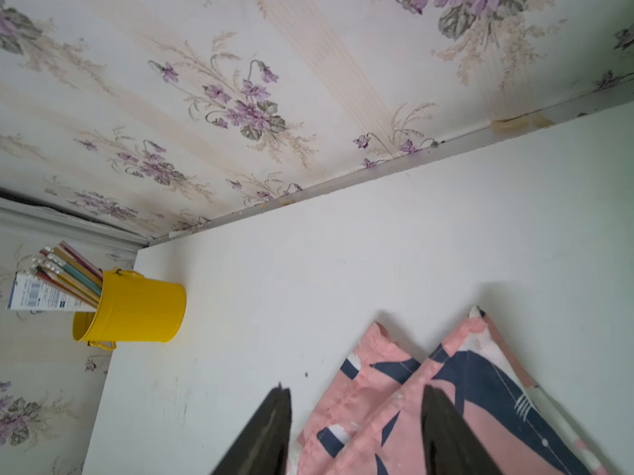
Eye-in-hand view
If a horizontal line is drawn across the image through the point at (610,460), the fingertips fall above it.
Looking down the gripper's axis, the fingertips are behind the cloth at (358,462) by 0.089 metres.
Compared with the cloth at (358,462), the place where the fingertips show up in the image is higher.
